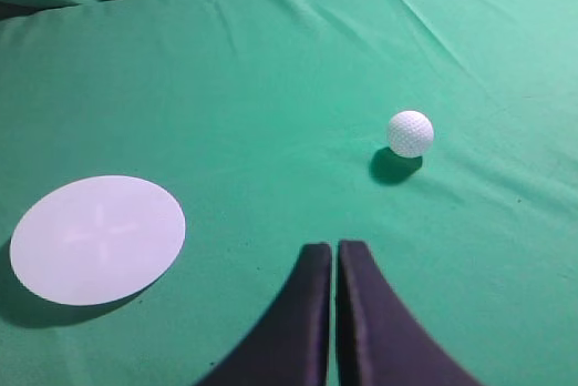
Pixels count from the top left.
- Would you say the plate is wider than 160 mm? Write 1 for yes and 0 for no.
- 0
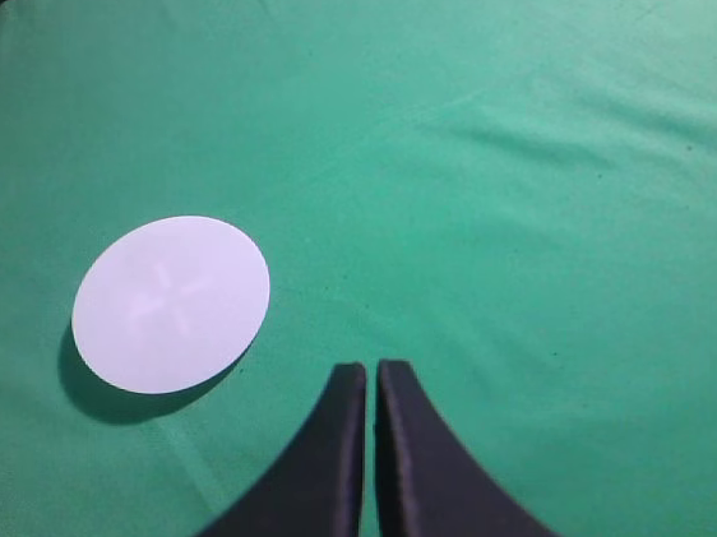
- Would you say the flat white round plate is wider than 200 mm? Write 1 for yes and 0 for no.
- 0
